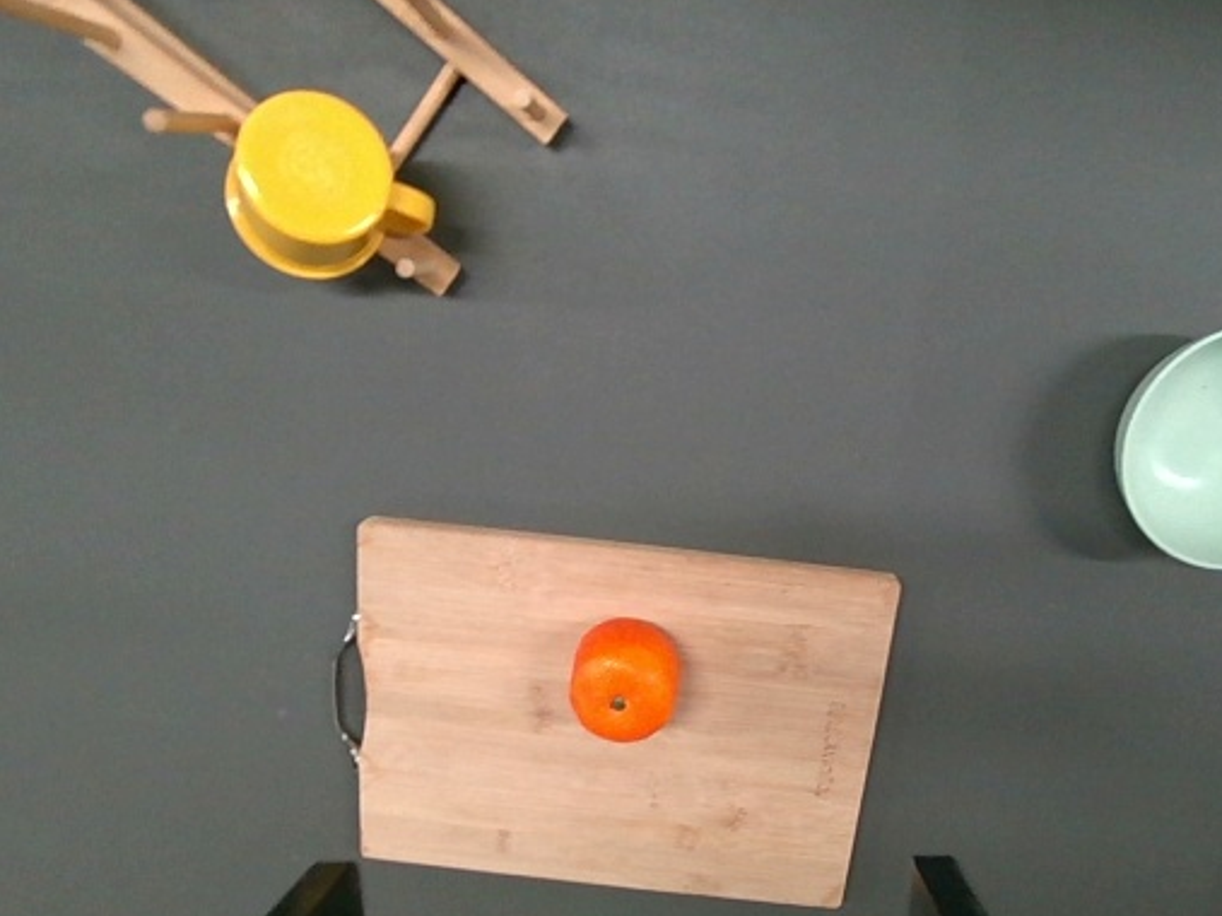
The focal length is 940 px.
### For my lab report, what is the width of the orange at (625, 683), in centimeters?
5.9 cm

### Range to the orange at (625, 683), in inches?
20.8 in

